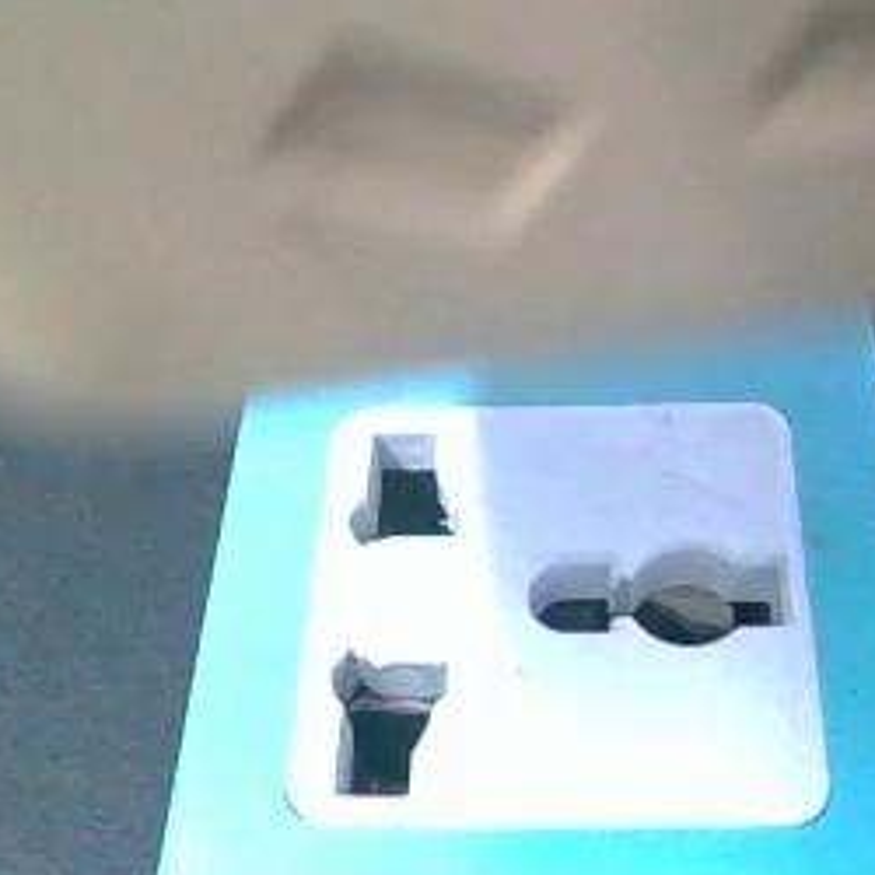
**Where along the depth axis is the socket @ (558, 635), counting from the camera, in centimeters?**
Approximately 9.1 centimeters

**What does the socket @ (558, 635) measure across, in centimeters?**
Approximately 3.3 centimeters

